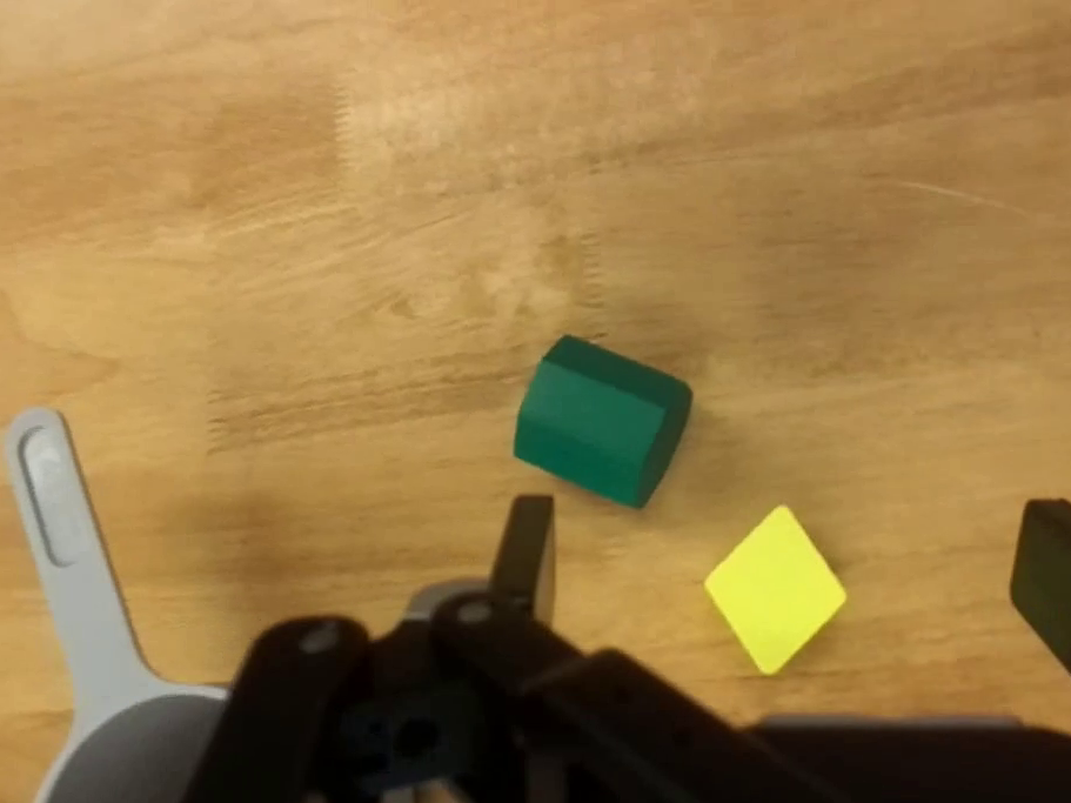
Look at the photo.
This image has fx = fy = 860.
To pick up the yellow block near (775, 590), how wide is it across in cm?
2.9 centimeters
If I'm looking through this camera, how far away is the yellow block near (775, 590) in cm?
21.3 centimeters
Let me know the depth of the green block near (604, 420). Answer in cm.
22.3 centimeters
